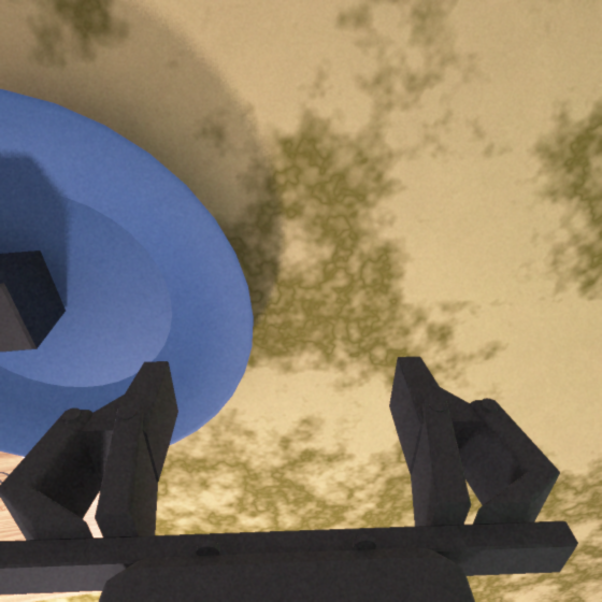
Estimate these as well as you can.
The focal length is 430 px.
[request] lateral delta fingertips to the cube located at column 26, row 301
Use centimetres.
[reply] 12.6 centimetres left
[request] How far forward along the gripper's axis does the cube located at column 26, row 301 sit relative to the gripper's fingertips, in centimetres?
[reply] 7.3 centimetres
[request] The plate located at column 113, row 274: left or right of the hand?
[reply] Left
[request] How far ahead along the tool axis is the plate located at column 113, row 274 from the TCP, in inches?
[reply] 4.0 inches
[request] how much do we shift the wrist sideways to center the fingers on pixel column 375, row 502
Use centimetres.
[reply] 7.5 centimetres right
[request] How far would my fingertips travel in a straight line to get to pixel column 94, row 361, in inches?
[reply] 6.8 inches
